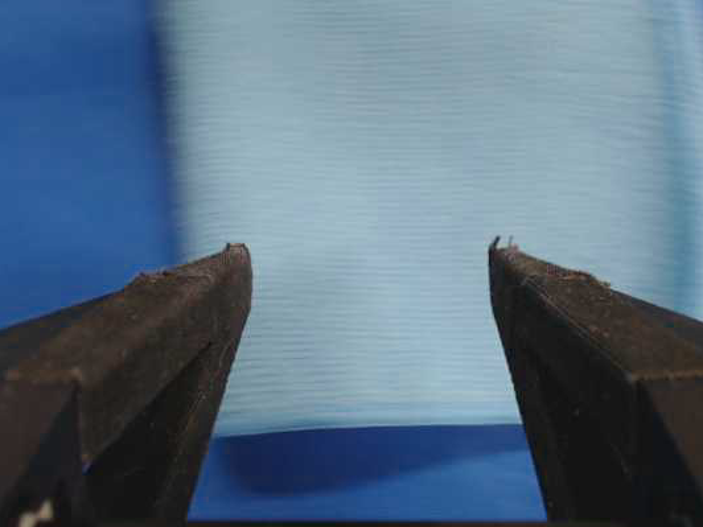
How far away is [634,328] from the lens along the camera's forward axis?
9.8 centimetres

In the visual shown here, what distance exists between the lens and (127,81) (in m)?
0.22

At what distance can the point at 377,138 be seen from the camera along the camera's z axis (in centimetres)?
21.8

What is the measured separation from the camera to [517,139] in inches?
8.54

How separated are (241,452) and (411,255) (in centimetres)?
6.3

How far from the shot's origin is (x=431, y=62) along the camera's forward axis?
0.729 ft

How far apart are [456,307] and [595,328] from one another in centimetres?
10.7

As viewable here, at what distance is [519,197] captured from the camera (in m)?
0.21

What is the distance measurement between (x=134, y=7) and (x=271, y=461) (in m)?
0.13

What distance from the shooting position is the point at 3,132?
0.730ft

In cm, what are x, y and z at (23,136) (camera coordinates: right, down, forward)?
(-8.7, -3.4, 22.2)

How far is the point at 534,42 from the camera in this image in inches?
8.77

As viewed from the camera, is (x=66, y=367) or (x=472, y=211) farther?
(x=472, y=211)

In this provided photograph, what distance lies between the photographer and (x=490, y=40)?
0.22 metres

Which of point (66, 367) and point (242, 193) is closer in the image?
point (66, 367)

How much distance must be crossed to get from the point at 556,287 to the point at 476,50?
0.395ft

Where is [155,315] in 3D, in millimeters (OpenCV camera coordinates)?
(-25, 7, 107)

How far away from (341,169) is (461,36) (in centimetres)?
5.0

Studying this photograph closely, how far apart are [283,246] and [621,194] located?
0.09 m

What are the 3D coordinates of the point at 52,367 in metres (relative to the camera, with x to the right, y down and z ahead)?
(-0.030, 0.011, 0.086)
